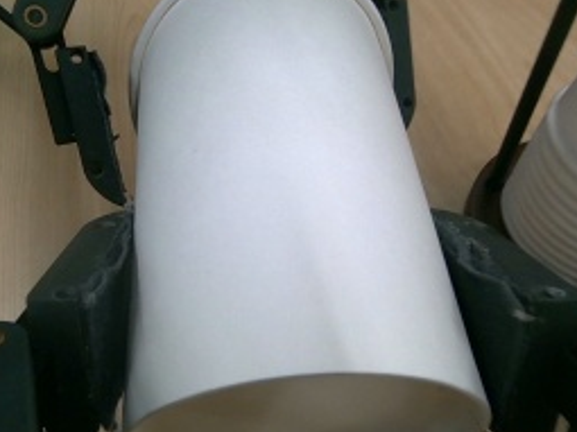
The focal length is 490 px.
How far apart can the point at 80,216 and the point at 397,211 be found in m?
0.203

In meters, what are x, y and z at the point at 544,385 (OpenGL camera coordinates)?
(0.035, -0.024, -0.071)

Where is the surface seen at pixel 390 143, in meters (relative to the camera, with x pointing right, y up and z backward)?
(0.017, 0.013, -0.088)

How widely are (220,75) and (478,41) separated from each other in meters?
0.284

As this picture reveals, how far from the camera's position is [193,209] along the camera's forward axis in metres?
0.075

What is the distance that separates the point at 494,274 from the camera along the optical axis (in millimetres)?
76

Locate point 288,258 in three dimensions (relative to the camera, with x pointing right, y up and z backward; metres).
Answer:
(0.000, -0.006, -0.067)

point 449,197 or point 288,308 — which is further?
point 449,197

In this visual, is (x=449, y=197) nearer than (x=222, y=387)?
No

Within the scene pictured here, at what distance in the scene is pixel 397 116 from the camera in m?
0.097

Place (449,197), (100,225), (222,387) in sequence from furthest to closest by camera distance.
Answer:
(449,197) > (100,225) > (222,387)

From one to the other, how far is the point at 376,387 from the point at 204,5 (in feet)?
0.258

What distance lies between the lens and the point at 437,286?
76 mm

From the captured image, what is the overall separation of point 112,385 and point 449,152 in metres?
0.231

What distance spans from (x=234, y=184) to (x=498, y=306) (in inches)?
1.64

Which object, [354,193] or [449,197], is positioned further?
[449,197]

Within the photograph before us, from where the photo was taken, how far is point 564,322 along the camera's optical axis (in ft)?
0.224

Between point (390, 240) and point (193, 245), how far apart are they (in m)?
0.029

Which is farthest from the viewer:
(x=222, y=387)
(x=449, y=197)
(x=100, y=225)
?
(x=449, y=197)

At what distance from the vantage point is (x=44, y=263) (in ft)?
0.733

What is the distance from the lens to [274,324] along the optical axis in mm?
62

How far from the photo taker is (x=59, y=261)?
7.3cm

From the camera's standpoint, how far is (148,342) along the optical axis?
6.9cm
